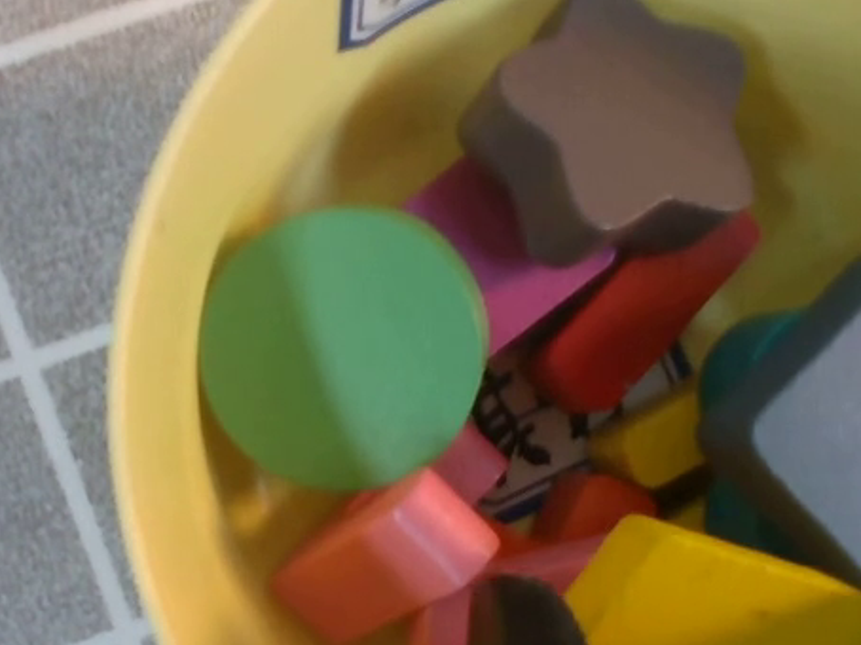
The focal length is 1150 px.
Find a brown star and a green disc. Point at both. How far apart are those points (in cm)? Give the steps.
Brown star: pixel (607, 118), depth ≈ 13.3 cm
Green disc: pixel (342, 348), depth ≈ 13.1 cm
Offset in the image plane ≈ 4.0 cm
Depth offset = 13.3 − 13.1 = 0.2 cm
Distance = √(offset in the image plane² + depth offset²) = √(4.0² + 0.2²) = 4.0 cm
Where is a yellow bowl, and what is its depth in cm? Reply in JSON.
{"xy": [154, 452], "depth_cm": 11.7}
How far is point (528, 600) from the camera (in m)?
0.109
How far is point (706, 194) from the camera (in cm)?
13.2
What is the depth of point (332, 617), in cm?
13.5
